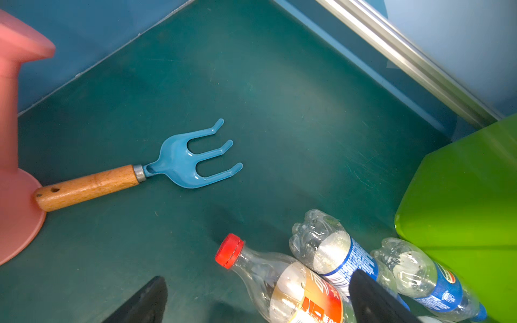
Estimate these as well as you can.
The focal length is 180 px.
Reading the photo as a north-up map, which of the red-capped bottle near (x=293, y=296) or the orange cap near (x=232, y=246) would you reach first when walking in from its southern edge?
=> The red-capped bottle
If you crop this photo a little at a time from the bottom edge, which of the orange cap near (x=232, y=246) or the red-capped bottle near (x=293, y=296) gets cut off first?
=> The red-capped bottle
